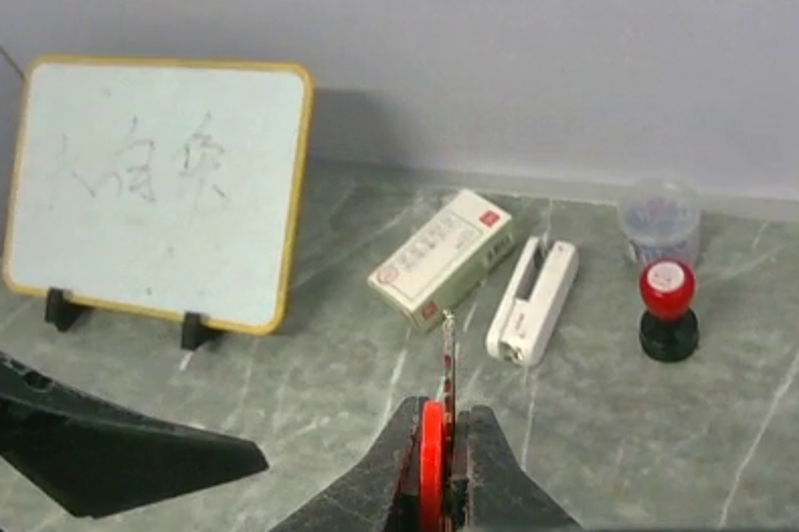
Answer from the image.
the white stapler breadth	4.3 cm
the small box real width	6.3 cm
